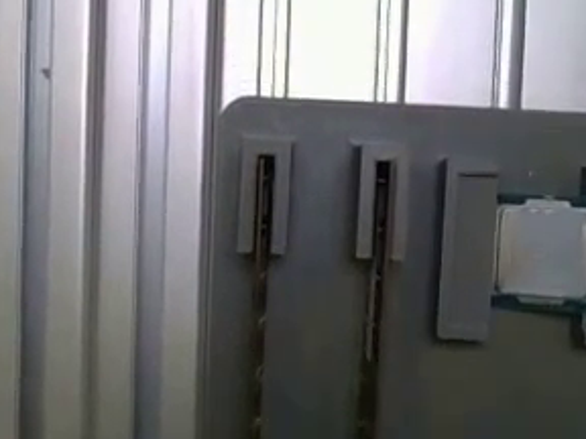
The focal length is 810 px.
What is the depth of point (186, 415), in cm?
27.5
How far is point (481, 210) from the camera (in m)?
0.255
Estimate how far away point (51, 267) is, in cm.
27.3
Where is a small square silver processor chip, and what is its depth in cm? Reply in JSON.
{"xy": [546, 236], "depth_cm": 25.5}
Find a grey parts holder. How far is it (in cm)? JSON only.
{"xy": [361, 346], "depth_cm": 26.7}
